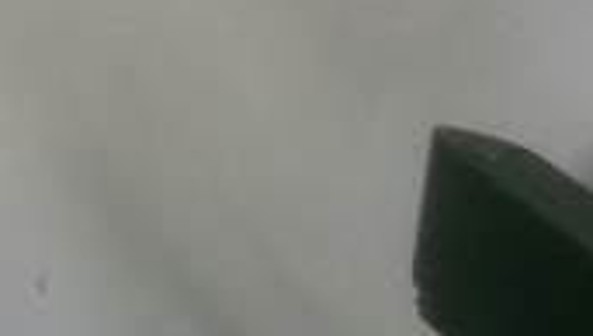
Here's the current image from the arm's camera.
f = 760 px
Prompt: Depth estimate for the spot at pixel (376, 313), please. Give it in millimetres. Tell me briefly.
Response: I'd say 181 mm.

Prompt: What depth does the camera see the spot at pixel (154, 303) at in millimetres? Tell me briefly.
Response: I'd say 168 mm.

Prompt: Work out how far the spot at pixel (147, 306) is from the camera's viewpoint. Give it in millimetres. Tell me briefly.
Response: The depth is 167 mm.

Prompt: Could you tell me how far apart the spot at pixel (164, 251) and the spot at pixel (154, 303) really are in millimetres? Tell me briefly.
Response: ~12 mm

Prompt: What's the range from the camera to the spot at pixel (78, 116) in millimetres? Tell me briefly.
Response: Looks like 171 mm.

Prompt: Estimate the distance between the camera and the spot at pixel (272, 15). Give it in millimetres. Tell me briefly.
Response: The depth is 189 mm.

